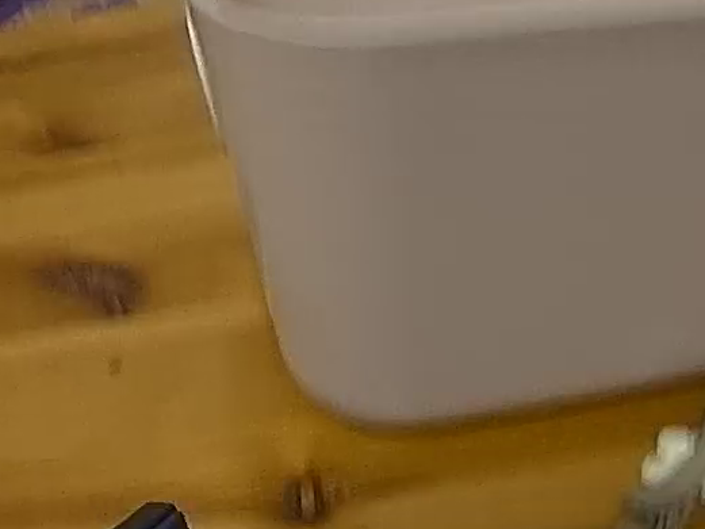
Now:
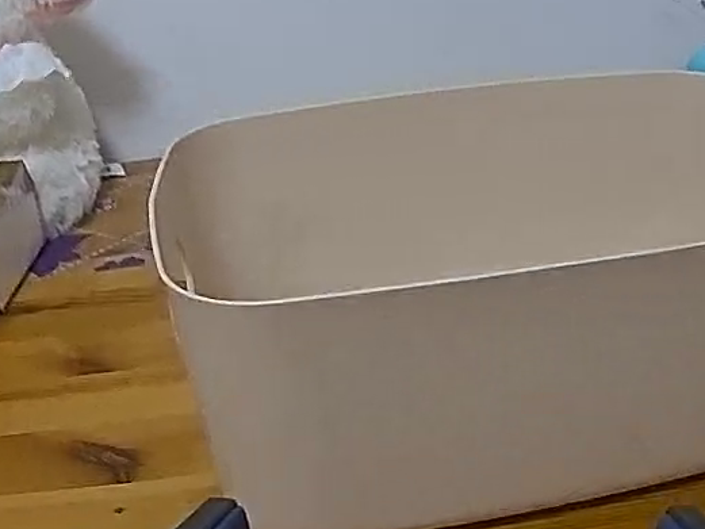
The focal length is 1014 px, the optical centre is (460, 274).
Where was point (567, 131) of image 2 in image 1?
out of view
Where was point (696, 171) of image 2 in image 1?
out of view
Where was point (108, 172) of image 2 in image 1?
out of view
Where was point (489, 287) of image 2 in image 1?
out of view
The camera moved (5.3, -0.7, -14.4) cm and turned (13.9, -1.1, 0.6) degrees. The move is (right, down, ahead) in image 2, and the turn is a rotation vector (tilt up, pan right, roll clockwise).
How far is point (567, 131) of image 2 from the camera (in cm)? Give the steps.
Same point in image 1: out of view, so can't triangulate
Depth ≈ 53.4 cm
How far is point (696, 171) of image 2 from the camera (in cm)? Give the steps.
Same point in image 1: out of view, so can't triangulate
Depth ≈ 54.6 cm
